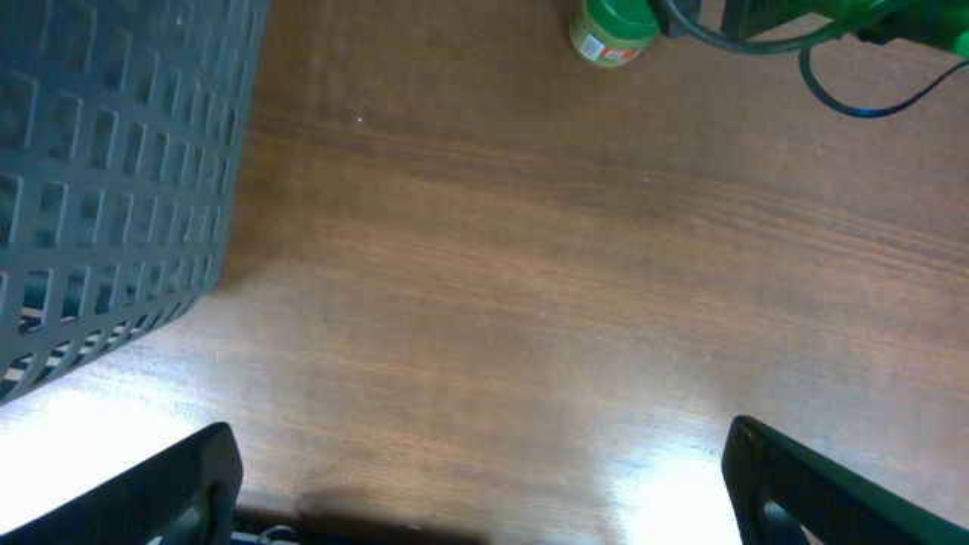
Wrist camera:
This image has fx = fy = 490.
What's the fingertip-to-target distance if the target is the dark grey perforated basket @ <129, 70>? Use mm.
Estimated at 251 millimetres.
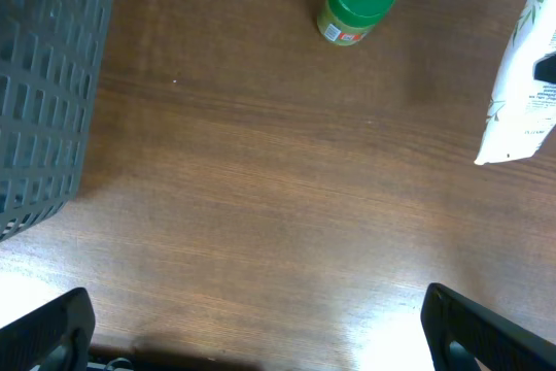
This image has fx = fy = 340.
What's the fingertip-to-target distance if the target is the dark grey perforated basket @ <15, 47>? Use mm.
Estimated at 248 millimetres.
